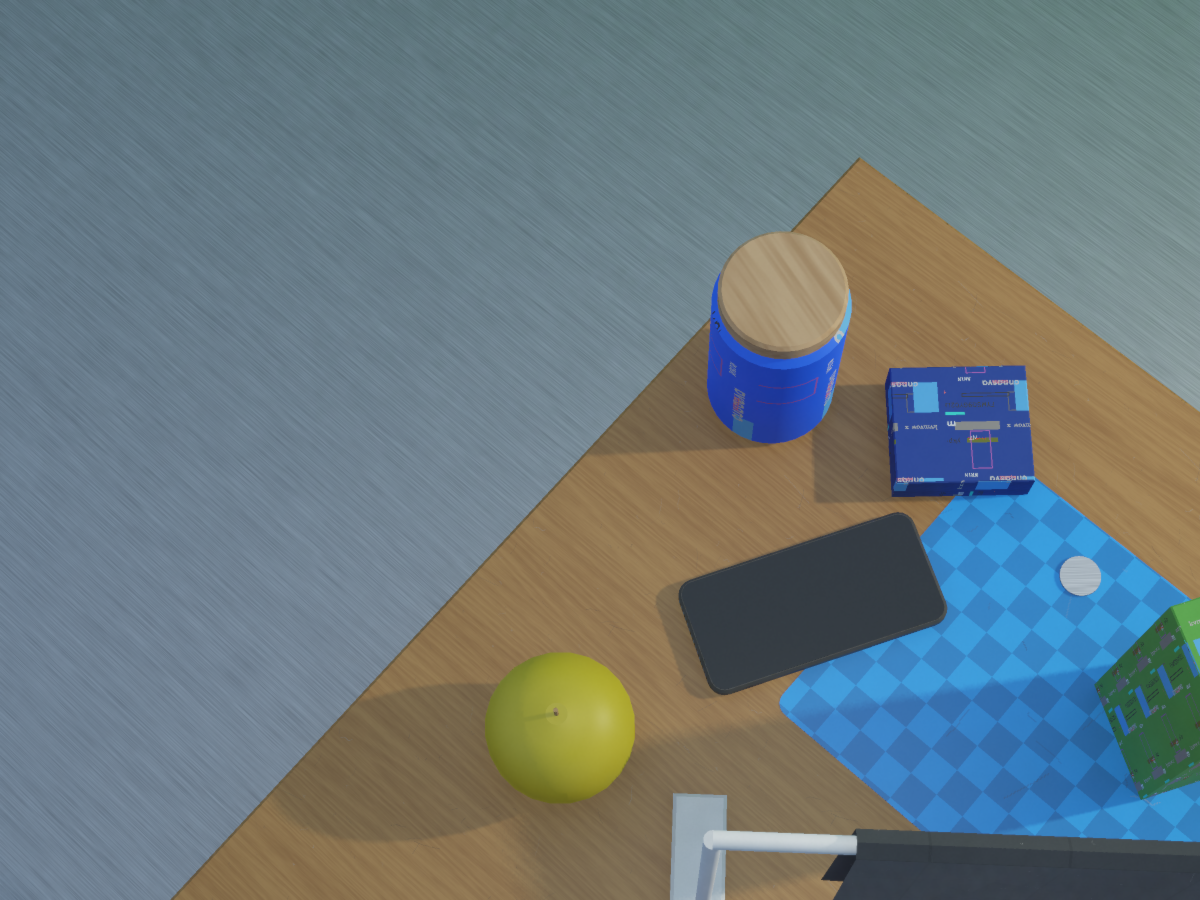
The camera's distance to point (1050, 292) comes out to 216.0 cm.
The camera sees point (1161, 640) at a depth of 98.0 cm.
Of the phone at (811, 603) and point (1098, 42), the one sitting further away is point (1098, 42).
From the camera, point (134, 310) is more distant than the box at (959, 431) by 104.3 cm.
As the crow flies, the box at (959, 431) to the coin at (1080, 576) is 10.9 cm.
From where the picture was taken, the jar at (777, 336) is about 103.9 cm away.
Relative to the camera, the coin at (1080, 576) sits at a depth of 114.1 cm.
Point (1114, 197) is at a depth of 219.4 cm.
